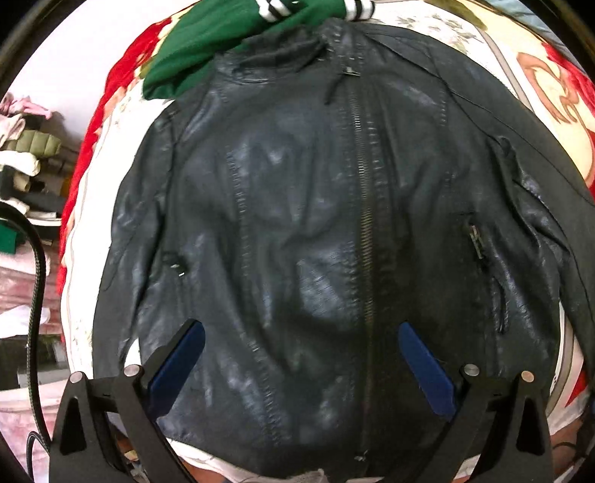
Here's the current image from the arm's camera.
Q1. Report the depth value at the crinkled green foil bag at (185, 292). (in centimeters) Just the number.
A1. not in the image

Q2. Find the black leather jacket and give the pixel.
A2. (299, 184)

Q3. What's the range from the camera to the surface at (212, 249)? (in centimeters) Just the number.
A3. 22.7

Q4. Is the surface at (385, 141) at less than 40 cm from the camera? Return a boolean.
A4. true

